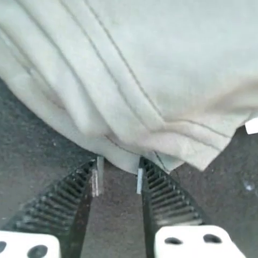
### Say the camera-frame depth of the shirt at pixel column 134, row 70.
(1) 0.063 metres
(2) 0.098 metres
(2)

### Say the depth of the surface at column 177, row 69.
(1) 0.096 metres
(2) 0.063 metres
(1)

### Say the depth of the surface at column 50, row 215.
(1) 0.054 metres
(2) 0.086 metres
(2)

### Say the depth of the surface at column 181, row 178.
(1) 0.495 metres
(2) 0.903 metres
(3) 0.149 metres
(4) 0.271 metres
(3)

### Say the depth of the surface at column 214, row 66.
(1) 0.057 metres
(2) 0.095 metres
(2)

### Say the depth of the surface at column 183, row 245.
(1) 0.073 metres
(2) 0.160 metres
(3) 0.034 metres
(1)

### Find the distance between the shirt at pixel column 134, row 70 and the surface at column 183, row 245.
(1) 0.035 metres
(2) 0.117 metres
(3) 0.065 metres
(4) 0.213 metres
(3)

